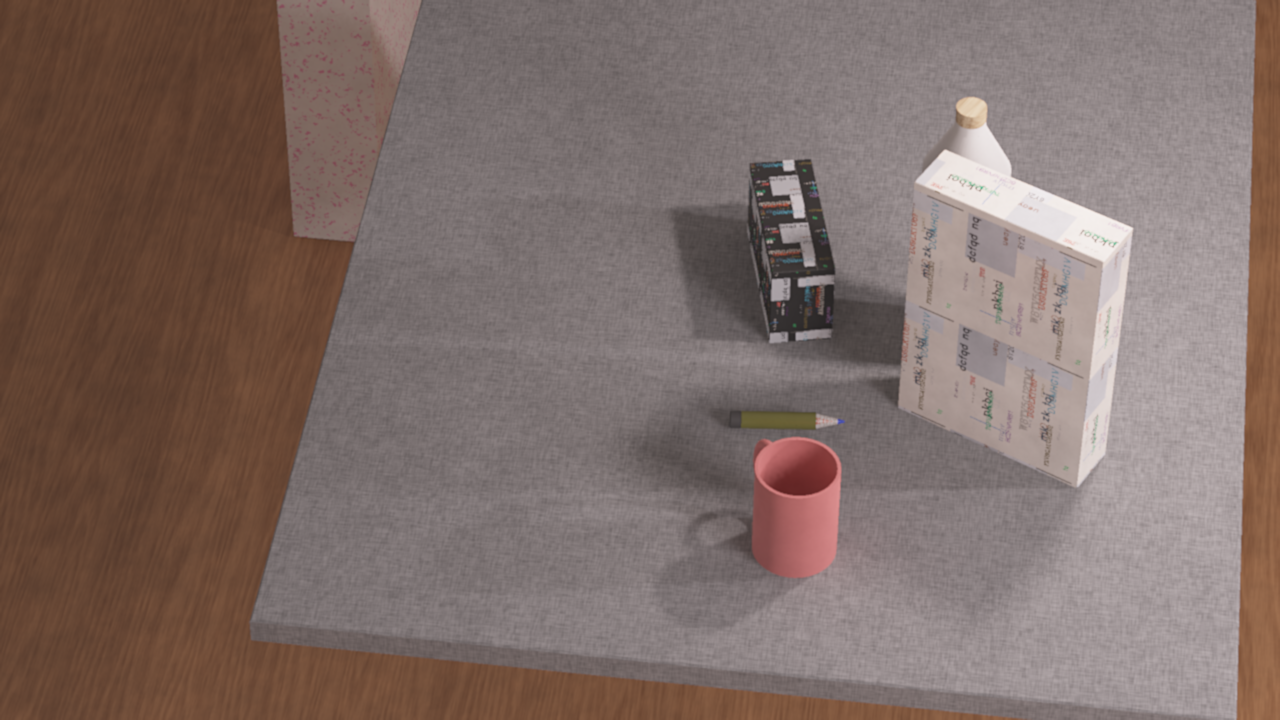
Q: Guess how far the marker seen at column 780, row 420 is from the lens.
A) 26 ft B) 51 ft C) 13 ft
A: C) 13 ft
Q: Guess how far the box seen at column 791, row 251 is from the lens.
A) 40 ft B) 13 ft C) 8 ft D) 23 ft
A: B) 13 ft
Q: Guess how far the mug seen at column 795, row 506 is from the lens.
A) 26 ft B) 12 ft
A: B) 12 ft
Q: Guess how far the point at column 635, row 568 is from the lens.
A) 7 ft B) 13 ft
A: B) 13 ft
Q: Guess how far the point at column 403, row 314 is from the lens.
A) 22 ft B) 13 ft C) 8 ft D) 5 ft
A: B) 13 ft
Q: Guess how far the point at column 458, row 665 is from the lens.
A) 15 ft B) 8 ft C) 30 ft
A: A) 15 ft
